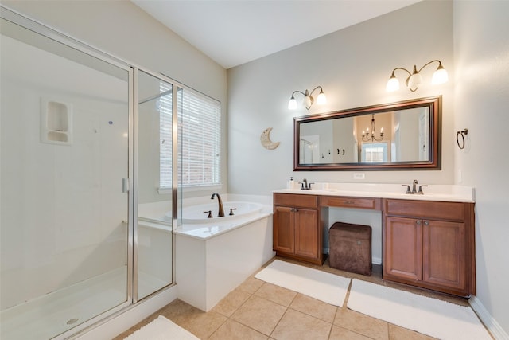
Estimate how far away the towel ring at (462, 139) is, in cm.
193.2
